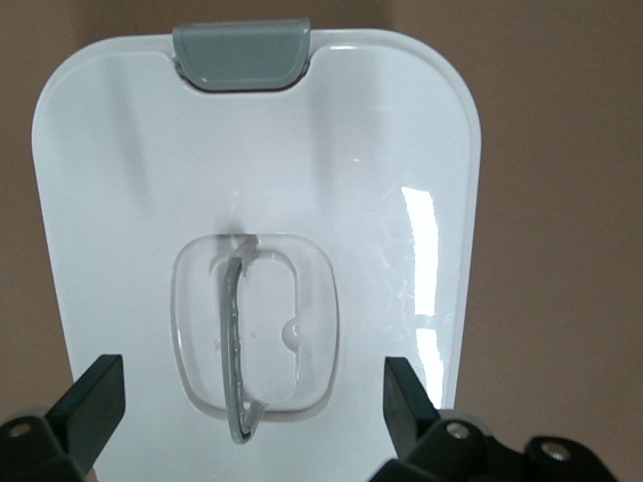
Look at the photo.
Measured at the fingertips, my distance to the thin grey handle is 4.0 inches.
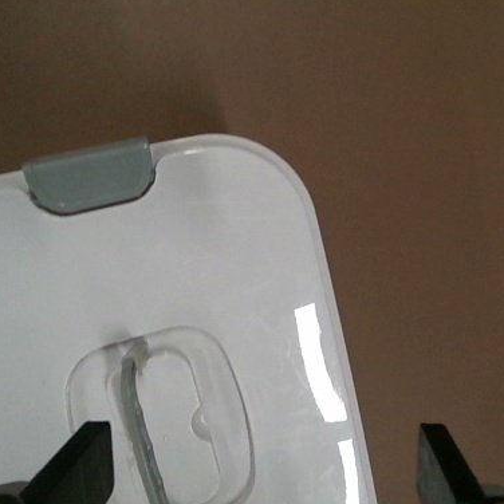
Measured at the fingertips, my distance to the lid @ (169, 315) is 5.8 inches.
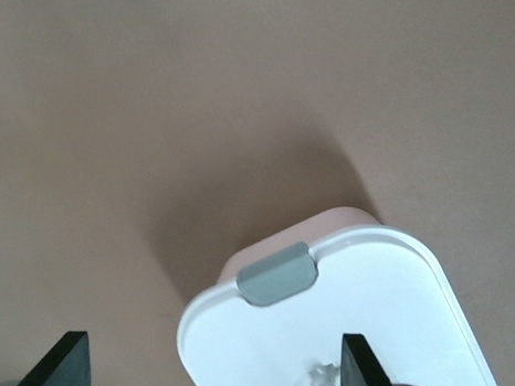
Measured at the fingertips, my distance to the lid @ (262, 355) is 8.7 inches.
